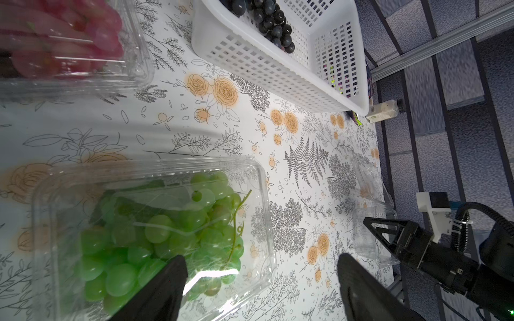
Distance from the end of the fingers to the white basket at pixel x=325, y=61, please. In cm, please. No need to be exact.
43
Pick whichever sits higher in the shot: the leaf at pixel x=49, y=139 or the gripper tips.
the leaf at pixel x=49, y=139
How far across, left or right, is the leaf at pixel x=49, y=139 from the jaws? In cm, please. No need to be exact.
17 left
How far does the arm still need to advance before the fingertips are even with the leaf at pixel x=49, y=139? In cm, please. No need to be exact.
8
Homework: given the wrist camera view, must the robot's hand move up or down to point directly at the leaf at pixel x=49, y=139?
up
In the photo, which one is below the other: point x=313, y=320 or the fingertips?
point x=313, y=320
